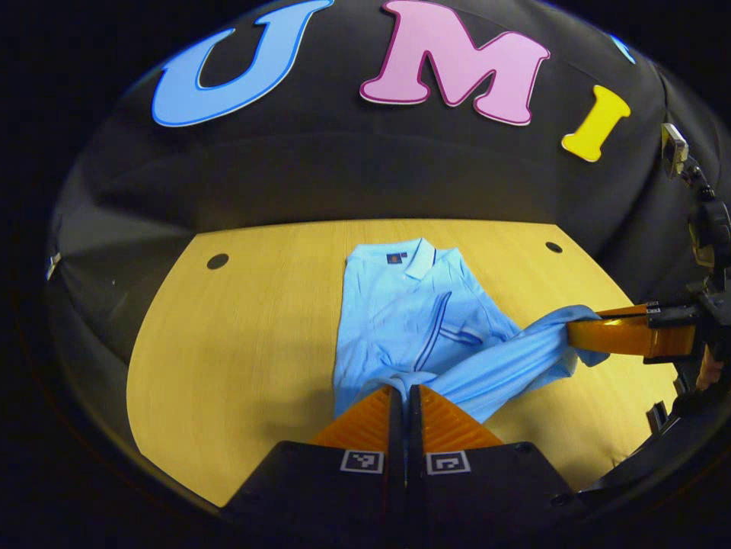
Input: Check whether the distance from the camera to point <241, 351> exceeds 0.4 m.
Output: No.
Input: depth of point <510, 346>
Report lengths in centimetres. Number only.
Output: 13.9
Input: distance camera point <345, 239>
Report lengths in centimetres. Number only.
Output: 50.9
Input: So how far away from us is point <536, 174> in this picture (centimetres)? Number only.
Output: 44.6
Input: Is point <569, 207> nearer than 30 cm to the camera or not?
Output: No.
